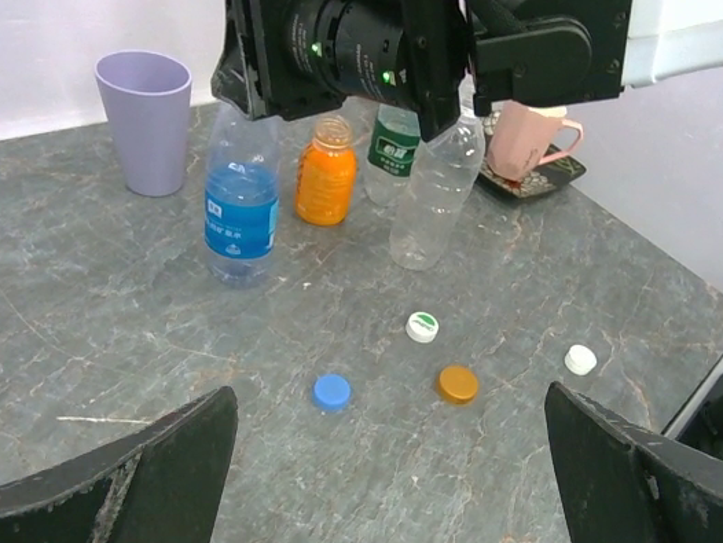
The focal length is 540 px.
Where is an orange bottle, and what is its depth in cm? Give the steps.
Location: (326, 169)
Edges: (298, 167), (354, 173)
Apparent size = √((354 - 298)² + (173 - 167)²) = 56 px
Real size ≈ 6.1 cm
Depth = focal length × real size / apparent size = 540 × 6.1 / 56 = 58.8 cm
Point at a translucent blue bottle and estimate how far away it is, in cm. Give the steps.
Location: (243, 147)
Edges: (205, 192), (276, 197)
Apparent size = √((276 - 205)² + (197 - 192)²) = 71 px
Real size ≈ 6.1 cm
Depth = focal length × real size / apparent size = 540 × 6.1 / 71 = 46.4 cm
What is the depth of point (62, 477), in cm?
8.6
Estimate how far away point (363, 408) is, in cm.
48.3
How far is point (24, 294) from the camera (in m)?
0.473
